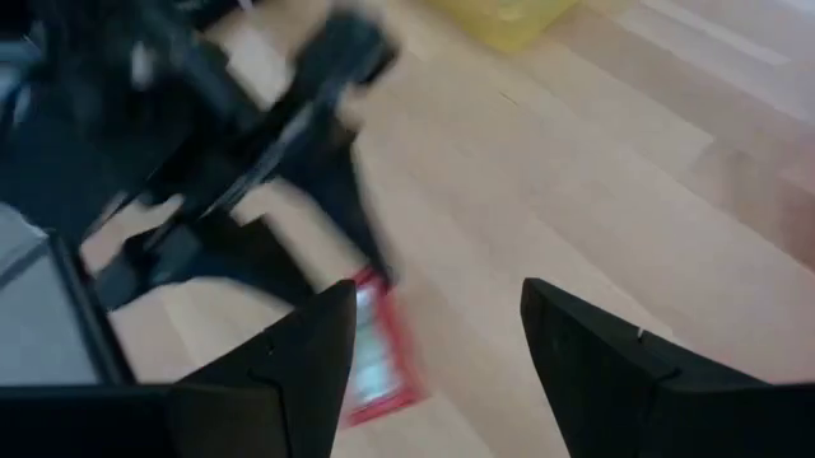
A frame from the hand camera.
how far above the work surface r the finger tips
202 mm.
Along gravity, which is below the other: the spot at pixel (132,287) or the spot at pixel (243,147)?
The spot at pixel (132,287).
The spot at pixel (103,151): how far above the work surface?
228 mm.
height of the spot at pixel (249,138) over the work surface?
181 mm.
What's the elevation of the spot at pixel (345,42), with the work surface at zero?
206 mm.
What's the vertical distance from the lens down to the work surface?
310 mm.
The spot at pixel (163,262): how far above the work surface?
157 mm.
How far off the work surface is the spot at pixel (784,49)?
0 mm.
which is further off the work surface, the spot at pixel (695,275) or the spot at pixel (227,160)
The spot at pixel (227,160).
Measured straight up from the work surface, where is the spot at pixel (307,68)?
203 mm.
